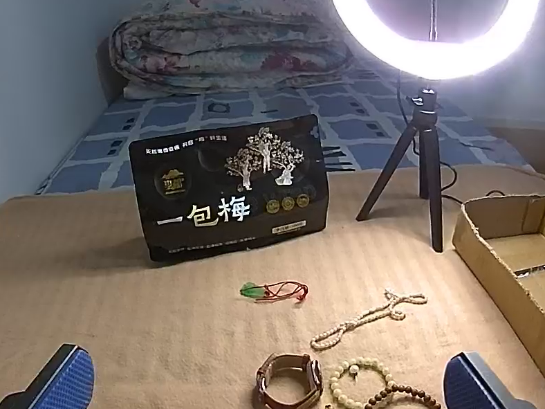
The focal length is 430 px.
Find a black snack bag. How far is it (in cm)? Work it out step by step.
Location: (241, 185)
Opposite edges: (137, 203), (325, 171)
Size in pixels = √((325 − 137)² + (203 − 171)²) = 191 px
Actual size ≈ 23.4 cm
Depth = focal length × actual size ÷ size in pixels = 430 × 23.4 ÷ 191 = 52.7 cm
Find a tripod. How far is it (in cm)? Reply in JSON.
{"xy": [426, 111], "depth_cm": 49.0}
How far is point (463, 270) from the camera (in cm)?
48.6
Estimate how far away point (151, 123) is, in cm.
100.2
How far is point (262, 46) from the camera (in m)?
1.143
